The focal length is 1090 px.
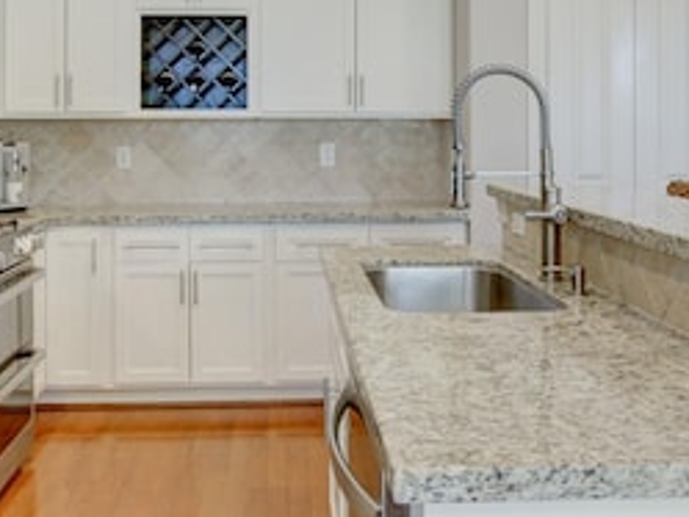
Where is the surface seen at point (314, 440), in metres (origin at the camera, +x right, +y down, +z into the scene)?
(-0.13, 0.74, 4.45)

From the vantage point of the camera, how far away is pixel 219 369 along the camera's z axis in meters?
4.86

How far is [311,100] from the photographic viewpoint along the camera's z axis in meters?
5.04

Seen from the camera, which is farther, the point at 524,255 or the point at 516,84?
the point at 516,84

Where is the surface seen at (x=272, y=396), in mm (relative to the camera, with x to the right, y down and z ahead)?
(-331, 632, 4976)

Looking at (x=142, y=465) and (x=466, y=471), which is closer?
(x=466, y=471)

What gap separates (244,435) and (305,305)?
660mm

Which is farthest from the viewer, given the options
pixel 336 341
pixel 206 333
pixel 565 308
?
pixel 206 333

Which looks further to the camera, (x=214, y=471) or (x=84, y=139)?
(x=84, y=139)

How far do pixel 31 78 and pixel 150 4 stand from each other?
64 cm

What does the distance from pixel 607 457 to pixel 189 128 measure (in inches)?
171

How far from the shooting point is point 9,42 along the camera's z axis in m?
4.91

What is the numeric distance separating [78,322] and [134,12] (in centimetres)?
143

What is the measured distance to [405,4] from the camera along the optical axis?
16.4 ft

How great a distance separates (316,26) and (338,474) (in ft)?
12.2

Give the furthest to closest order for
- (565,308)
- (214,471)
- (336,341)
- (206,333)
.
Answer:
(206,333) → (214,471) → (336,341) → (565,308)

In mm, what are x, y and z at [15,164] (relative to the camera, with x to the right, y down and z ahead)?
(-1473, -420, 4831)

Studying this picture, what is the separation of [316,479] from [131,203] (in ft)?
6.58

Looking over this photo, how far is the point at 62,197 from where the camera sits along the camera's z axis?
531 cm

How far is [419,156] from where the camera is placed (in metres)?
5.38

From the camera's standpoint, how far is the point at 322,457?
13.8 ft

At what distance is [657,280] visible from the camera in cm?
210

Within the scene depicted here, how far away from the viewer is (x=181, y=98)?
5.07 metres
